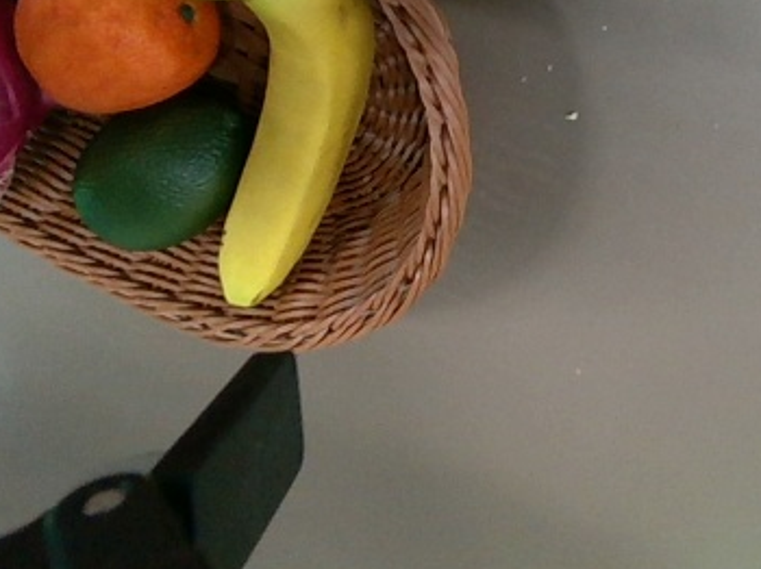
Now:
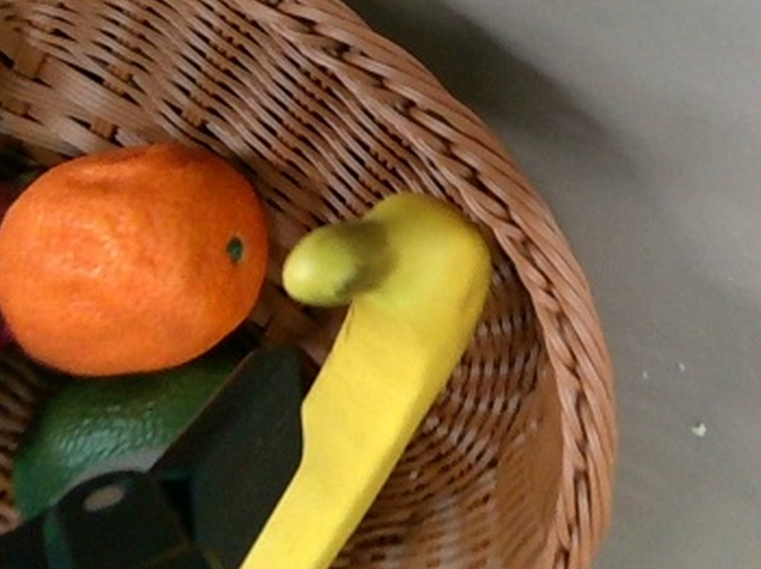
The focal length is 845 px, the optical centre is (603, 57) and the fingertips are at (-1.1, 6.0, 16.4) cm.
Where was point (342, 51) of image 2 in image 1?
out of view
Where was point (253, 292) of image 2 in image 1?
[211, 46]
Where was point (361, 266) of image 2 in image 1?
out of view
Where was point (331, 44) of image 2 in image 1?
out of view
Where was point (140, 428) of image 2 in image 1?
[149, 151]
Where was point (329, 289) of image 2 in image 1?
out of view
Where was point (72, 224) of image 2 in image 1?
out of view
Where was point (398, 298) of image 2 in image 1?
[273, 1]
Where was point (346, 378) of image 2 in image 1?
[279, 91]
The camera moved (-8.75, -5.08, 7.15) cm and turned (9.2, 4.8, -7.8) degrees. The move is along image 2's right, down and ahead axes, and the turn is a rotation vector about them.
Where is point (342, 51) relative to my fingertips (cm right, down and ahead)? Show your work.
Match in image 1: out of view, so can't triangulate
Depth by eye: about 22.8 cm
Right of the camera = (x - centre x) * depth / focal length = (342 - 603) * 22.8 / 845 = -7.0 cm
Down from the camera = (y - centre y) * depth / focal length = (51 - 57) * 22.8 / 845 = -0.2 cm
From the fingertips = (right, down, depth) - fingertips = (-7.0, -0.2, 22.8) - (-1.1, 6.0, 16.4) = (-5.9, -6.2, 6.4) cm
Would closing now pinch that exact spot? no
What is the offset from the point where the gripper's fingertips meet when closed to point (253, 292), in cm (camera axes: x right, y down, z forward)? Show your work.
Match in image 1: (211, 46)
Lens distortion: small
Without the rotation = (211, 46) rotated by (-9.2, -4.8, 7.8) degrees = (115, 124)
Parallax in y = 124 - 292 = -168 px
Pixels from centre = 124 - 57 = 67 px
Depth = (focal length * move down - pixels from centre * move ahead) / parallax = (845 * (-5.08) - 67 * 7.15) / (-168) = (-4292.6 - 479.05) / (-168) = -4771.65 / (-168) = 28.4 cm
Right of the camera: about -11.9 cm
Down from the camera: about 8.0 cm
From the fingertips = (right, down, depth) - fingertips = (-11.9, 8.0, 28.4) - (-1.1, 6.0, 16.4) = (-10.8, 2.0, 12.0) cm
Would closing now pinch that exact spot? no
